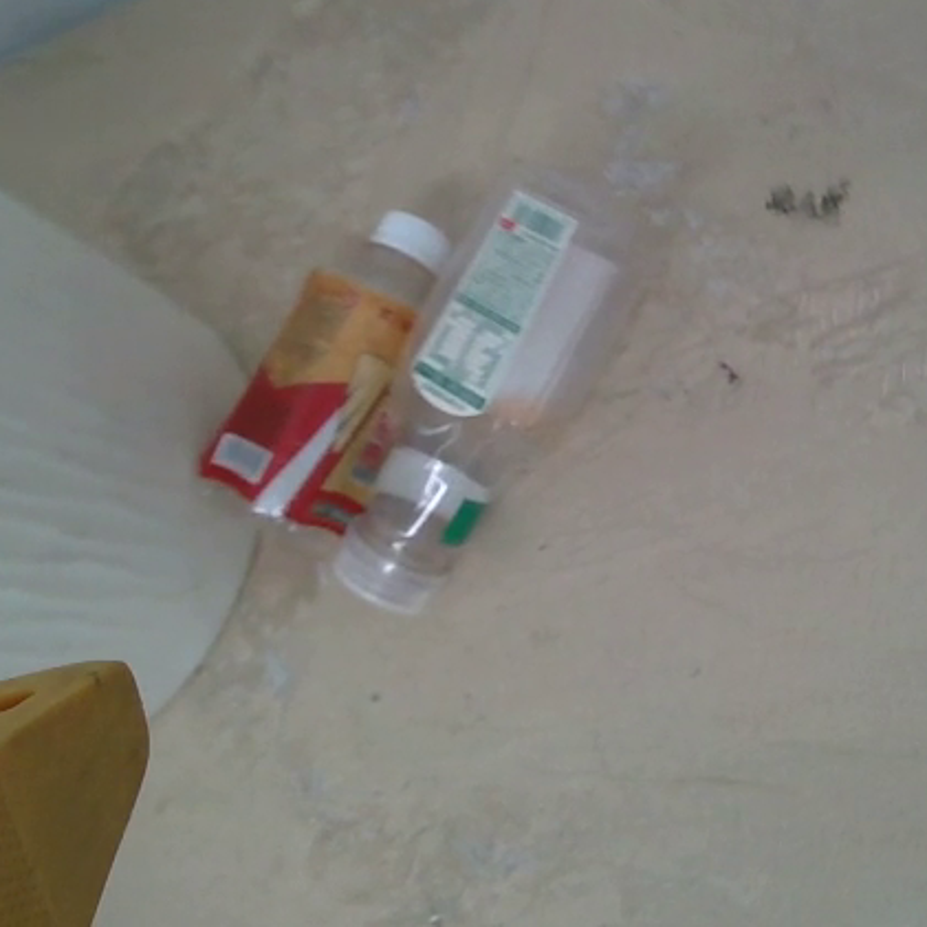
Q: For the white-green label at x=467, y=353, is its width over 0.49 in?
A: Yes.
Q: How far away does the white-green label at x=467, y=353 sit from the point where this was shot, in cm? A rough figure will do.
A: 29 cm.
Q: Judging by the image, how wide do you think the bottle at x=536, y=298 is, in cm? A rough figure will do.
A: 6 cm.
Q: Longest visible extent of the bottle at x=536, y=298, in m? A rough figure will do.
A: 0.16 m.
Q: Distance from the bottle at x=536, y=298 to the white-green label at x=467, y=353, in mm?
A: 29 mm.
